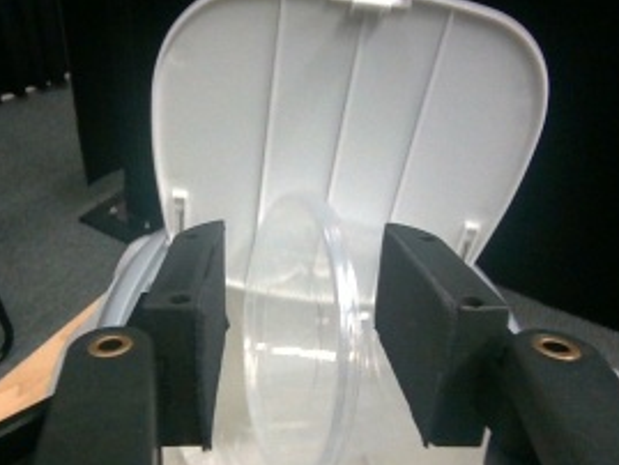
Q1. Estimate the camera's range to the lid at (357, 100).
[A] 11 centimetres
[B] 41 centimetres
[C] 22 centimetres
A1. C

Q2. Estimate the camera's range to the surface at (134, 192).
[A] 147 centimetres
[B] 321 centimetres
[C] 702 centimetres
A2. A

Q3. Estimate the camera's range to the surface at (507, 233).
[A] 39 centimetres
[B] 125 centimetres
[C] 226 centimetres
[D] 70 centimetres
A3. B

